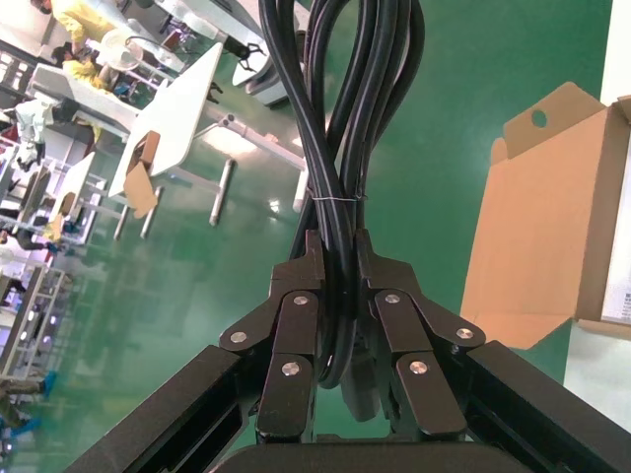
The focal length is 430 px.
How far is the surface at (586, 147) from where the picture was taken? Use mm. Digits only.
470

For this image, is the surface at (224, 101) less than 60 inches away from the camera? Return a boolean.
false

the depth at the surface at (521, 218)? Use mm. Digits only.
560

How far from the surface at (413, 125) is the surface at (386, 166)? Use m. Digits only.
0.193

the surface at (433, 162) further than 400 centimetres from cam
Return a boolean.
false

